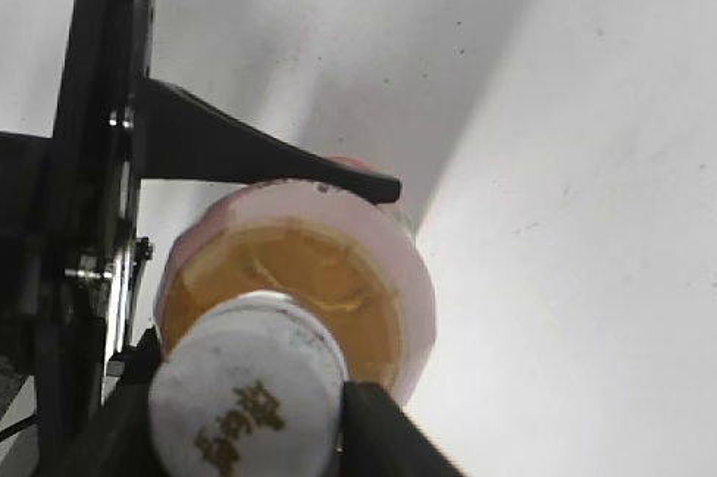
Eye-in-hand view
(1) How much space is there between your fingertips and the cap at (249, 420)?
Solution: approx. 1.9 cm
